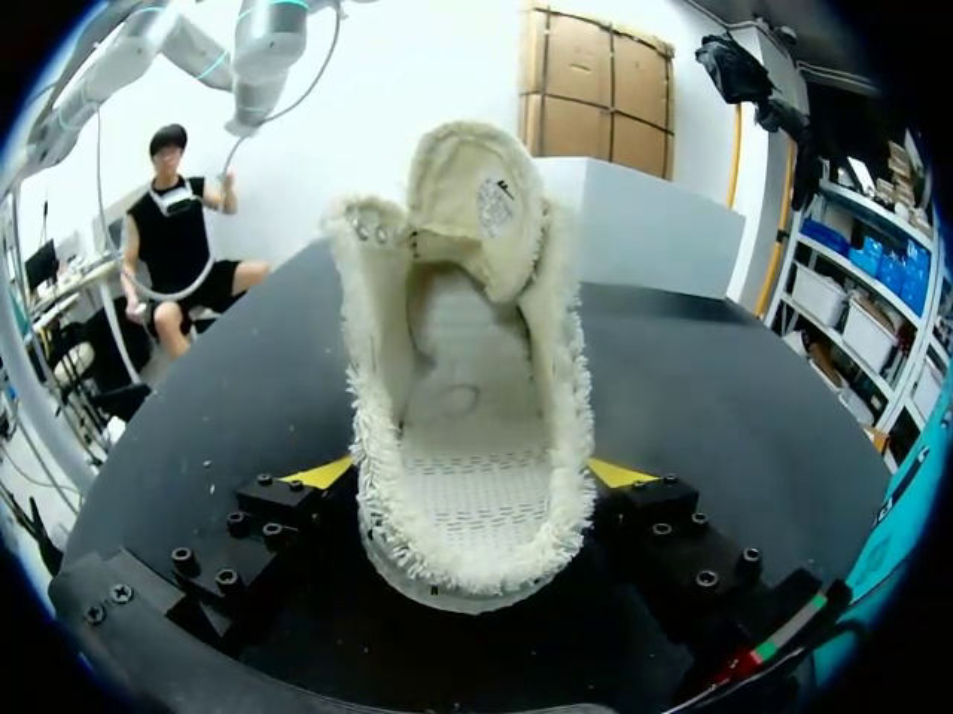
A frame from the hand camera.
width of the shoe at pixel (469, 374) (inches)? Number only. 3.0
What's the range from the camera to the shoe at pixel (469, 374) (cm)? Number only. 13.8
